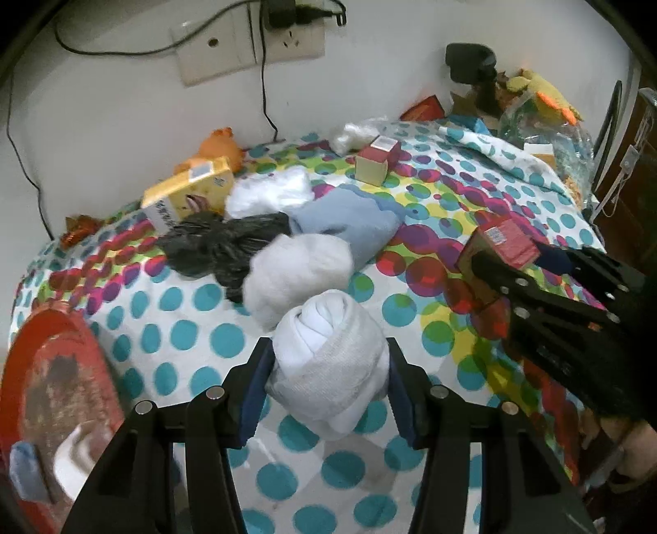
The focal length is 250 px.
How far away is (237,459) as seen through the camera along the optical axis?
0.115m

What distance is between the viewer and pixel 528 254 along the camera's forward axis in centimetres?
13.3

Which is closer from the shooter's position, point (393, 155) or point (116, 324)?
point (116, 324)

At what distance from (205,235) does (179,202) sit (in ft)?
0.191

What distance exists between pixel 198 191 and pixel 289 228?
0.093 meters

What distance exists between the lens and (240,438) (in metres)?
0.061

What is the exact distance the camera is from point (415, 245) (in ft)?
0.643

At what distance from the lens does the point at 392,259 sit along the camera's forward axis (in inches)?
7.48

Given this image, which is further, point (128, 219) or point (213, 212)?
point (128, 219)

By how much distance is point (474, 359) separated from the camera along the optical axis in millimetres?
143

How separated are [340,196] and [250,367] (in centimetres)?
14.7

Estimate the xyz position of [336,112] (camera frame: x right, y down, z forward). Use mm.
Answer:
(12, -232, 300)

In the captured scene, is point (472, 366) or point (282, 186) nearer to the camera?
point (472, 366)

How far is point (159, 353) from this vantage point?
15.0 cm

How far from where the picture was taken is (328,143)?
29.2cm

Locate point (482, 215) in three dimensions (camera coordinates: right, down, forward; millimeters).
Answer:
(158, -65, 217)

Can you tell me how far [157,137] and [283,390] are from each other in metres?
0.315

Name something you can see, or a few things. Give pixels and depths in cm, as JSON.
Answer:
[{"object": "orange rubber toy", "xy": [220, 144], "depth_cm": 22.5}, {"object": "folded pale blue cloth", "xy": [349, 222], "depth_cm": 16.0}, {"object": "dotted cloth", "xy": [185, 337], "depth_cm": 15.8}, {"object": "smaller red carton", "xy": [376, 158], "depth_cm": 22.1}, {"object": "crumpled black plastic bag", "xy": [222, 251], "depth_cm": 15.6}, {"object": "yellow carton", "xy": [189, 193], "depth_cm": 18.3}]
